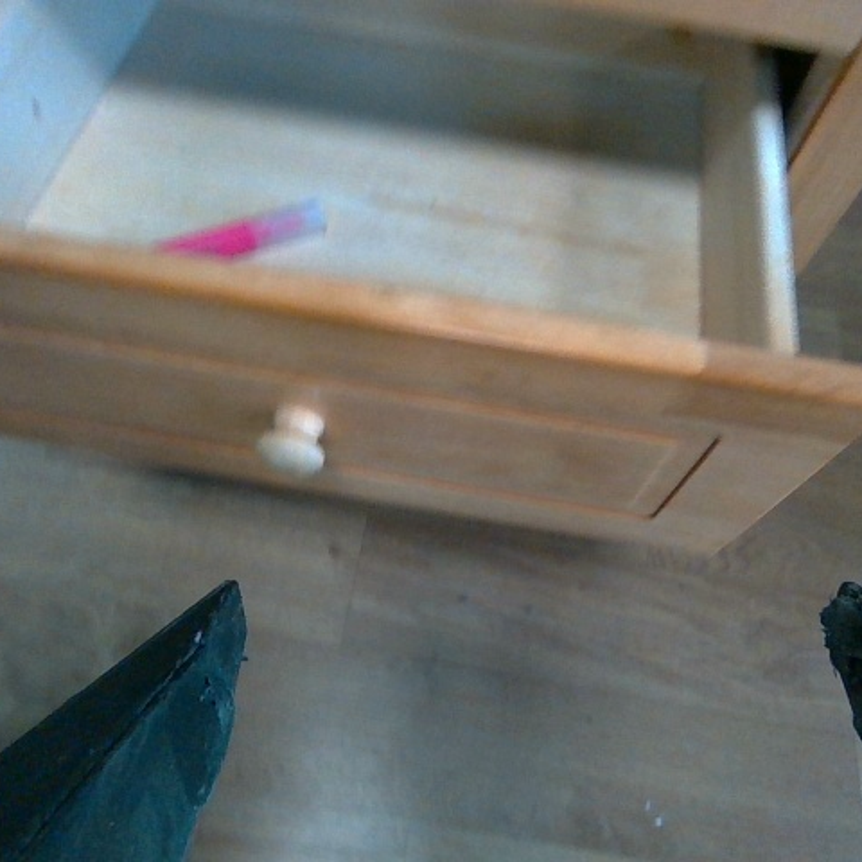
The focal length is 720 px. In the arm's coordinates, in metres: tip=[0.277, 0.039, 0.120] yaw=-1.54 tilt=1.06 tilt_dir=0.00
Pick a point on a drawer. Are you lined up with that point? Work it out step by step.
Drawer: pixel (428, 406)
Spot straight below the gripper: (436, 808)
Offset right in the image ≈ -0.015 m
Offset up in the image ≈ 0.102 m
Image right, in the arm's axes = (cos(yaw), sin(yaw)) = (cos(-1.54), sin(-1.54)) = (0.031, -1.000)
Image up, in the arm's axes = (-sin(yaw), cos(yaw)) = (1.000, 0.031)
Move = offset right * image right + offset up * image up = -0.015 * (0.031, -1.000) + 0.102 * (1.000, 0.031) = (0.102, 0.018) m
New position = tip + move = (0.277, 0.039) + (0.102, 0.018) = (0.379, 0.057) m
Length of the move = sqrt(0.102^2 + 0.018^2) = 0.104 m
Lined up (within 0.02 m)? 0.104 >= 0.02, so no
